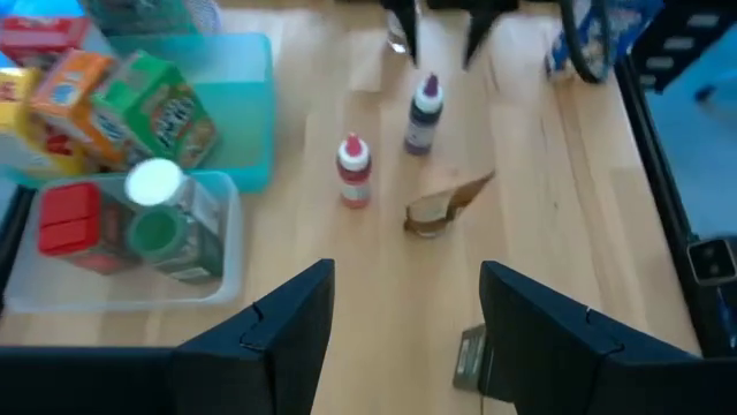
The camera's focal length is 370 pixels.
For the red-capped jar at pixel (354,155) and the purple bottle, which is farther from the gripper's fingertips?
purple bottle
Left or right: which lateral move takes the gripper away from the green jar at pixel (175,243)?
right
Up or down in the image: which way must the purple bottle move to reach the green jar at pixel (175,243)?
down
